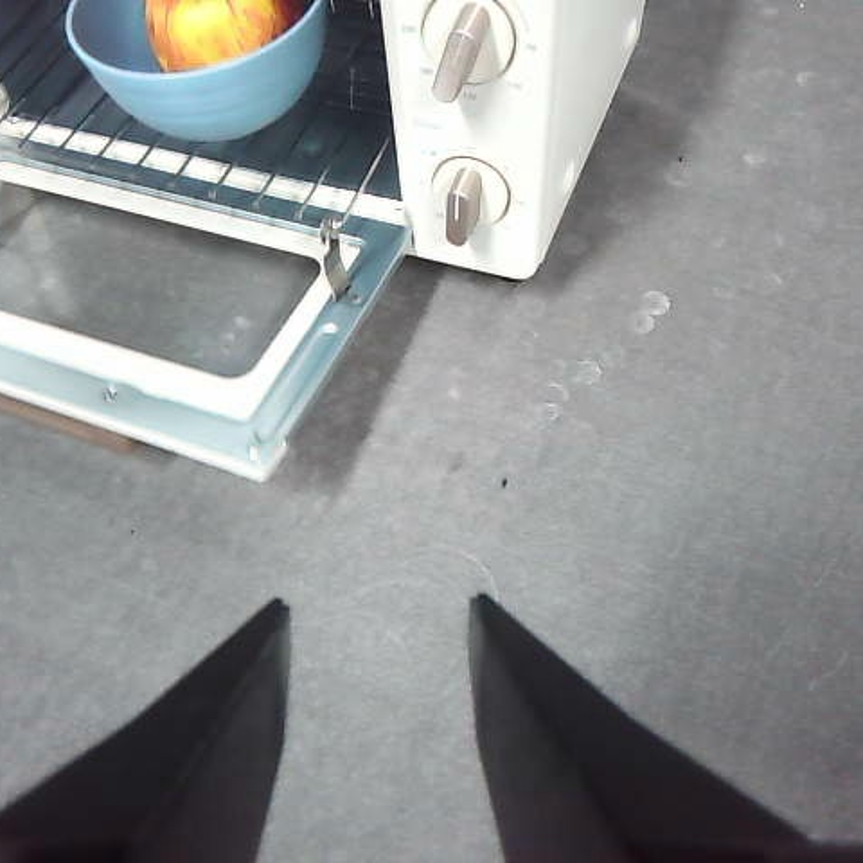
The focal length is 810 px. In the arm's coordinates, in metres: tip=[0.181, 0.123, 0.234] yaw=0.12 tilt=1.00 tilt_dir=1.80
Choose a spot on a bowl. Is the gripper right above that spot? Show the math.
Bowl: pixel (195, 101)
Where the gripper would land: (474, 854)
Offset right in the picture: about -0.092 m
Offset up in the picture: about 0.267 m
Picture right, in the arm's axes = (cos(yaw), sin(yaw)) = (cos(0.12), sin(0.12)) = (0.993, 0.120)
Picture up, in the arm's axes = (-sin(yaw), cos(yaw)) = (-0.120, 0.993)
Move = offset right * picture right + offset up * picture up = -0.092 * (0.993, 0.120) + 0.267 * (-0.120, 0.993) = (-0.123, 0.254) m
Target = tip + move = (0.181, 0.123) + (-0.123, 0.254) = (0.058, 0.377) m
Length of the move = sqrt((-0.123)^2 + 0.254^2) = 0.282 m
Lined up (within 0.02 m)? 0.282 >= 0.02, so no
